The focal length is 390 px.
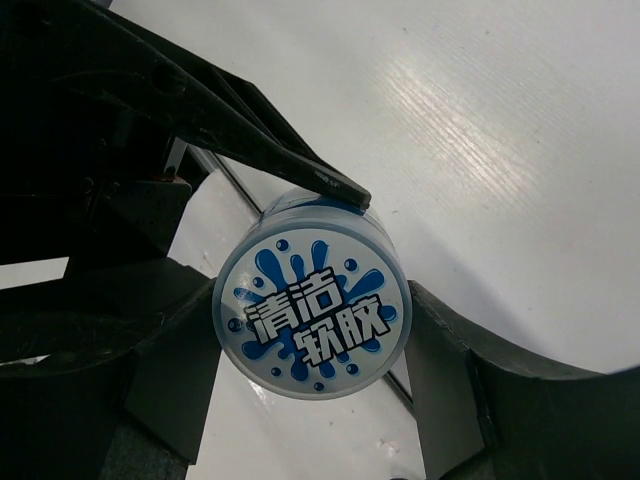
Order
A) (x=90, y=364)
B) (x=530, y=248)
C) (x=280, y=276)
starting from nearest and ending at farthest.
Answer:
(x=90, y=364), (x=280, y=276), (x=530, y=248)

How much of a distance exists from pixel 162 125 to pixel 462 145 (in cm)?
29.7

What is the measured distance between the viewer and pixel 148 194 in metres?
0.166

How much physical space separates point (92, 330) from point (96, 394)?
81 mm

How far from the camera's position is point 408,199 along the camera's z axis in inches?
14.87

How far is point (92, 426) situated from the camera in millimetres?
63

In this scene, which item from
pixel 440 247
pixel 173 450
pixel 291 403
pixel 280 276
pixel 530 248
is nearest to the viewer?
pixel 173 450

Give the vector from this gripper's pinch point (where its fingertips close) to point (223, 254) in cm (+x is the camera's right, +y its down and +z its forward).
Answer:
(-12.2, 0.2, 33.0)

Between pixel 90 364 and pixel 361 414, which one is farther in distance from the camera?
pixel 361 414

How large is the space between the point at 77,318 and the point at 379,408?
1.055 feet

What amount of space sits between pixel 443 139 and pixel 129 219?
288 mm

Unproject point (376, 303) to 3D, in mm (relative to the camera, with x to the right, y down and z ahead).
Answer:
(15, 21, 125)

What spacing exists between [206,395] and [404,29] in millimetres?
380

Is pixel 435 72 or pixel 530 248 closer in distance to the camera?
pixel 530 248

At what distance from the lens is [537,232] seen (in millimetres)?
326

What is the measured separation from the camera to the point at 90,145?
0.434ft

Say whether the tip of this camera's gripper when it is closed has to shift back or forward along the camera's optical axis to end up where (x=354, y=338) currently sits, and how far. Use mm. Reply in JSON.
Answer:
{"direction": "back", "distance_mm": 22}

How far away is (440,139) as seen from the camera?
0.364m

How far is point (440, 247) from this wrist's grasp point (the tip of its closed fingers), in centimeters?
24.0

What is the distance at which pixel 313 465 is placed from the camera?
1.381ft

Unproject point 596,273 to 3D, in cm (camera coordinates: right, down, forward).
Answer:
(21.1, 2.9, 30.6)

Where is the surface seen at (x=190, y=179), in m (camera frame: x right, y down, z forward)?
(-0.177, -0.074, 0.502)

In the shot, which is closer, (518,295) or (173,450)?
(173,450)

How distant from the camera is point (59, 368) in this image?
0.064 m

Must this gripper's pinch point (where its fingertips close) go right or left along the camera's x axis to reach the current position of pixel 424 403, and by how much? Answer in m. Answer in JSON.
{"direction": "right", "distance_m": 0.032}

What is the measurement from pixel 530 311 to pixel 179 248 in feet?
1.358

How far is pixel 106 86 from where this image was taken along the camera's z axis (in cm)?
10.6
